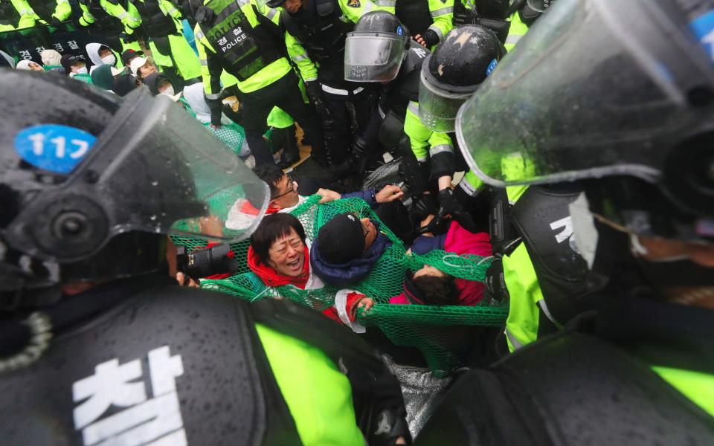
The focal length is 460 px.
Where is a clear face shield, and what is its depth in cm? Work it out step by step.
Position in the image: (439, 101)
Endpoints: (428, 56), (448, 132)
Apparent span = sqrt((448 - 428)^2 + (132 - 56)^2) = 79 px
Physical span: about 26.6 cm
Distance from the camera = focal length * physical span / apparent span = 460 * 26.6 / 79 = 154.9 cm
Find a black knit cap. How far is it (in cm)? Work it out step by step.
Position in the image: (341, 238)
Endpoints: (327, 261), (356, 215)
Apparent span = sqrt((356 - 327)^2 + (261 - 215)^2) = 54 px
Physical span: about 16.9 cm
Distance from the camera = focal length * physical span / apparent span = 460 * 16.9 / 54 = 144.0 cm
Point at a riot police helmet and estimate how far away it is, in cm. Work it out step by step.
Position in the image: (456, 73)
Endpoints: (424, 124), (485, 27)
Apparent span = sqrt((485 - 424)^2 + (124 - 27)^2) = 115 px
Physical span: about 36.3 cm
Distance from the camera = focal length * physical span / apparent span = 460 * 36.3 / 115 = 145.2 cm
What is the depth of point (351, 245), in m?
1.434
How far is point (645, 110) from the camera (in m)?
0.584
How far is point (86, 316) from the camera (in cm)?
67.9
